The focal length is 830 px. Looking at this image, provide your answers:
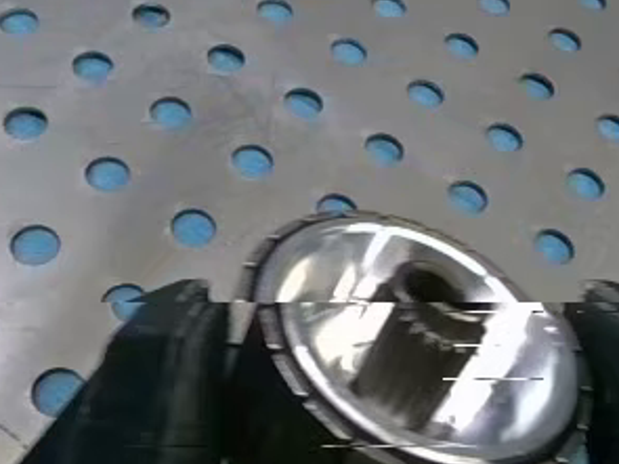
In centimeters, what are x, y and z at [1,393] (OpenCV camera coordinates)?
(-3.9, 2.0, 10.4)

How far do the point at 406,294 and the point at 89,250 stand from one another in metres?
0.047

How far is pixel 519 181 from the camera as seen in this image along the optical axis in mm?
139

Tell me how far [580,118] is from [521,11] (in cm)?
2.8

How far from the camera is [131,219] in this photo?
0.398 ft

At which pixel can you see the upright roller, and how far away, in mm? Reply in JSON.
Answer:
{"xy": [403, 389], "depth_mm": 84}

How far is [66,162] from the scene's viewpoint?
0.409 ft

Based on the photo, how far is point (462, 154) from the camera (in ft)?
0.460

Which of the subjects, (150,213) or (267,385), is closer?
(267,385)

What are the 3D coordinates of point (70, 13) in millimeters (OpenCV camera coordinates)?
(-41, -38, 141)

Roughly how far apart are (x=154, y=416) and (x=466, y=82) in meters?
0.097

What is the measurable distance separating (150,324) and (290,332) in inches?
0.66

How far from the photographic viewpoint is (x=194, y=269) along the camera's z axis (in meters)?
0.118

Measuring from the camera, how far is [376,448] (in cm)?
8.0

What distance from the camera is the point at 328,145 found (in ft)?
0.446

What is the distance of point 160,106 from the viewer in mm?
134

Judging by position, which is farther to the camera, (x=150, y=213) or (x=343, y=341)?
(x=150, y=213)

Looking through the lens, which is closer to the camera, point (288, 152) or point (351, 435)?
point (351, 435)
